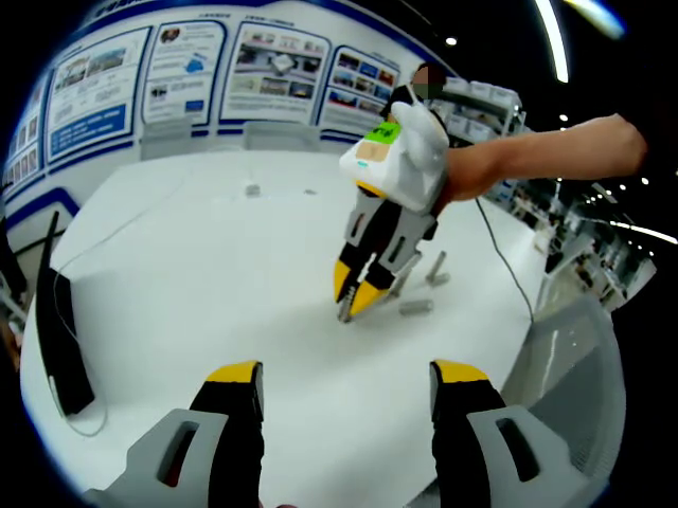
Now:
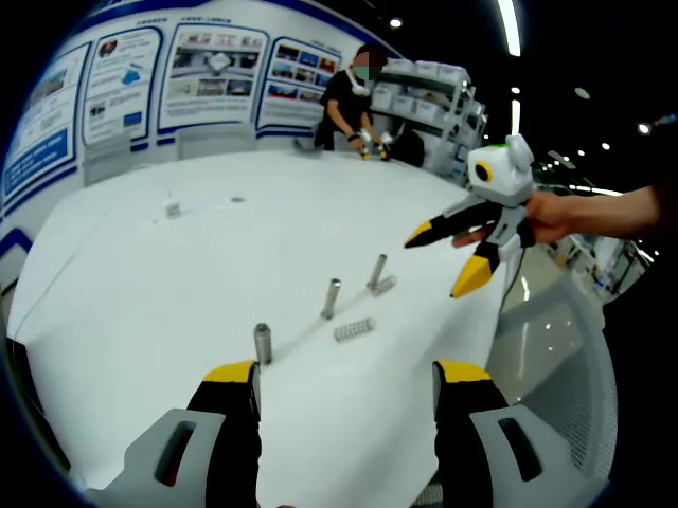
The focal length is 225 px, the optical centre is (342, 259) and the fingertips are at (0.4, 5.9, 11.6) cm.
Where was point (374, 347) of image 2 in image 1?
[425, 335]
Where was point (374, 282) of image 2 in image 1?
[432, 275]
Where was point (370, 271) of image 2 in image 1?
[430, 265]
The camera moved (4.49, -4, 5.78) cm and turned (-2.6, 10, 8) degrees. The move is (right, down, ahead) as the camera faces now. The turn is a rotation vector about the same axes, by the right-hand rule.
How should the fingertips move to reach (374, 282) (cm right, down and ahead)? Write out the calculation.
Match in image 1: (432, 275)
Lens distortion: small
Corrected for the turn = (432, 275) rotated by (2.6, -10, -8) degrees = (390, 255)
Parallax in y = 255 - 282 = -27 px
Pixels from centre = 255 - 259 = -4 px
Depth = (focal length · move down - pixels from centre · move ahead) / parallax = (225 · (-4) - (-4) · 5.78) / (-27) = (-900 - (-23.12)) / (-27) = -876.88 / (-27) = 32.5 cm
Right of the camera = (x - centre x) · depth / focal length = (374 - 342) · 32.5 / 225 = 4.6 cm
Down from the camera = (y - centre y) · depth / focal length = (282 - 259) · 32.5 / 225 = 3.3 cm
Offset = (right, down, depth) - fingertips = (4.6, 3.3, 32.5) - (0.4, 5.9, 11.6) = (4.2, -2.6, 20.9) cm
If I closed now, would that point be between the fingertips? no
